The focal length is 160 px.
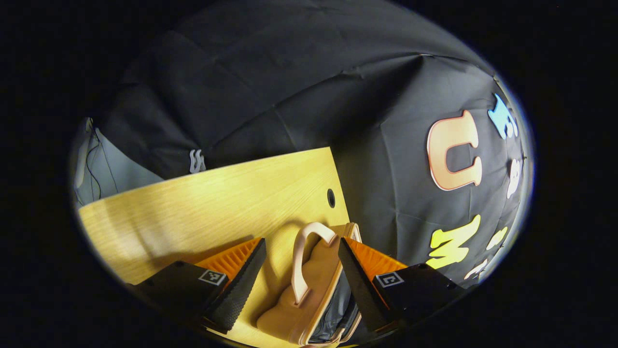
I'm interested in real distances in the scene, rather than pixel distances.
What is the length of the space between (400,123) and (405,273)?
45.1 centimetres

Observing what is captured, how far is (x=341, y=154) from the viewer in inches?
18.75

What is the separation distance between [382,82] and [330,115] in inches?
8.18

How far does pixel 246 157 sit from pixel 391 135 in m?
0.456

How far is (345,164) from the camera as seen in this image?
1.583ft

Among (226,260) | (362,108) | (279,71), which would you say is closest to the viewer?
(226,260)

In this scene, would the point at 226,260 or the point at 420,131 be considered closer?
the point at 226,260

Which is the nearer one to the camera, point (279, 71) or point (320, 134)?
point (279, 71)

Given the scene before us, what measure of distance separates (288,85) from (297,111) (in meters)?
0.106

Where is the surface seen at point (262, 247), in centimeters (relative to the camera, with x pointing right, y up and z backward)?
(-3.9, -7.0, -11.7)

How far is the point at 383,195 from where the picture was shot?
1.512 ft

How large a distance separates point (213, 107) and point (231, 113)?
0.063 meters

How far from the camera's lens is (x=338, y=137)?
0.464 m

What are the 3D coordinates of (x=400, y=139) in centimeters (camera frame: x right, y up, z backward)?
(27.3, 12.5, -38.7)

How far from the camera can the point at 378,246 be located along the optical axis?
523 mm

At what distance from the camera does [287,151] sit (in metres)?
0.492

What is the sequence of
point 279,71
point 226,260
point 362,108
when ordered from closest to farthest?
point 226,260 → point 279,71 → point 362,108

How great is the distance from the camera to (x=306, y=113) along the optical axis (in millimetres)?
444

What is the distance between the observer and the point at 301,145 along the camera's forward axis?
49.9 cm

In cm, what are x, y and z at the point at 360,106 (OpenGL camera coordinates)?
(15.7, 23.7, -40.0)

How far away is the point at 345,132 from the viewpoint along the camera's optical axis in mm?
456

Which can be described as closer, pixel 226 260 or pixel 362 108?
pixel 226 260

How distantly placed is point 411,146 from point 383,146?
0.296 ft
